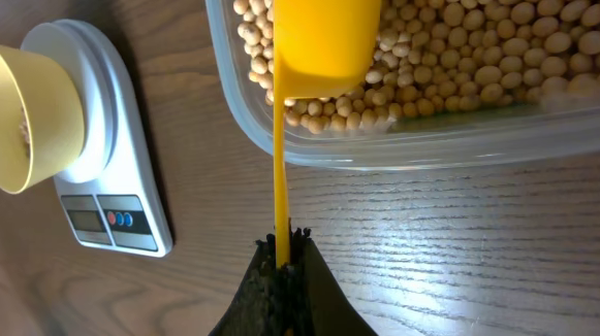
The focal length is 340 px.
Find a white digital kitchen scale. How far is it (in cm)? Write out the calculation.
Location: (105, 185)
Opposite edges: (64, 19), (123, 251)
Apparent size = sqrt((123 - 64)^2 + (251 - 19)^2) = 239 px
True size ≈ 21.5 cm
Depth = focal length * true size / apparent size = 340 * 21.5 / 239 = 30.6 cm
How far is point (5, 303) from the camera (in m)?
0.605
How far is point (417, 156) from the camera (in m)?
0.111
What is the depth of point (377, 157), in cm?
11.8
